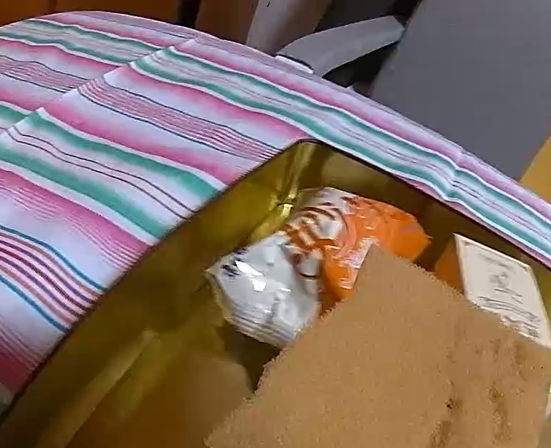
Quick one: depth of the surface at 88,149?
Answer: 0.295 metres, roughly.
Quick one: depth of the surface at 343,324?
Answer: 0.107 metres, roughly.
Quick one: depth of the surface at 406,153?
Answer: 0.391 metres, roughly.
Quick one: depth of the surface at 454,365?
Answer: 0.095 metres, roughly.
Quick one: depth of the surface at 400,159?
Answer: 0.379 metres, roughly.
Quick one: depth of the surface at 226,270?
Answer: 0.188 metres, roughly.
